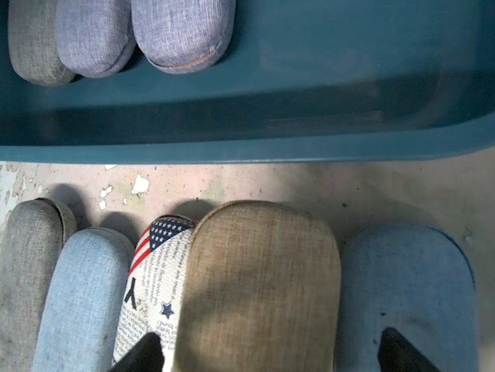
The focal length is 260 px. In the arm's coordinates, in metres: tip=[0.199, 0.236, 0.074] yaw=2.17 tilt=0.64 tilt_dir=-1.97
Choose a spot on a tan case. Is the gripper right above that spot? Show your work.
Tan case: pixel (263, 272)
Where the gripper would land: (264, 339)
Gap right in the image ≈ 0.000 m
Gap up in the image ≈ 0.022 m
Image right, in the arm's axes = (cos(yaw), sin(yaw)) = (cos(2.17), sin(2.17)) = (-0.564, 0.826)
Image up, in the arm's axes = (-sin(yaw), cos(yaw)) = (-0.826, -0.564)
Move = gap right × image right + gap up × image up = 0.000 × (-0.564, 0.826) + 0.022 × (-0.826, -0.564) = (-0.018, -0.012) m
Target = tip + move = (0.199, 0.236) + (-0.018, -0.012) = (0.181, 0.224) m
Distance to move = √((-0.018)² + (-0.012)²) = 0.022 m
Lined up (within 0.02 m)? 0.022 ≥ 0.02, so no
